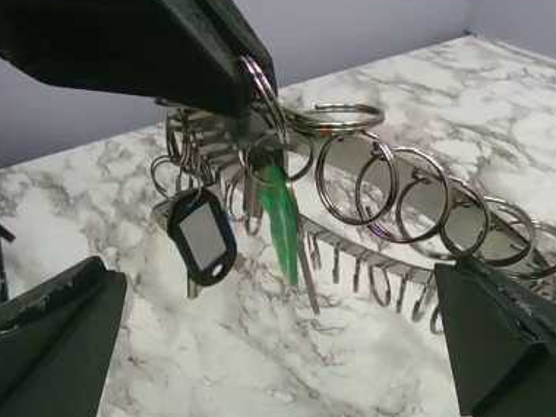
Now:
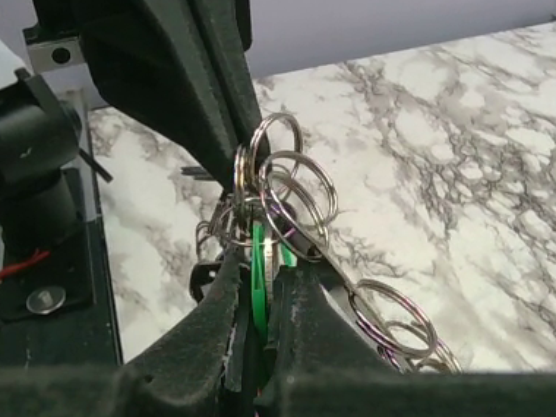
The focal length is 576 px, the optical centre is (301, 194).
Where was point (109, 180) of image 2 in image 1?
[11, 241]
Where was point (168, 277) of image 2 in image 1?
hidden
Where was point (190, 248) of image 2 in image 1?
hidden
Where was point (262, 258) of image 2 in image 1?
moved
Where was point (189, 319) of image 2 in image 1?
on the gripper
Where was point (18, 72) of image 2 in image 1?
out of view
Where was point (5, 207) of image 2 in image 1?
out of view
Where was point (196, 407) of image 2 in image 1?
on the gripper
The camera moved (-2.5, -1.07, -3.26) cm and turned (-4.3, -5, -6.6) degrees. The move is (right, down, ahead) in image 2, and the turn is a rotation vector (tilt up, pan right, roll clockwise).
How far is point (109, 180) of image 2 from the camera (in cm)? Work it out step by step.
In image 1: (11, 241)
Lens distortion: small
Without the rotation = (11, 241) rotated by (4.3, 5, 6.6) degrees = (71, 167)
Disparity in x = 71 - 109 = -38 px
Pixels from centre = 71 - 301 = -230 px
Depth = (focal length × move right - pixels from centre × move ahead) / disparity = (576 × (-2.5) - (-230) × (-3.26)) / (-38) = (-1440 - 749.8) / (-38) = -2189.8 / (-38) = 57.6 cm
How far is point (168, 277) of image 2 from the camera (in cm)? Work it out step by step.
In image 1: hidden, so can't triangulate
Depth by eye ≈ 47.9 cm
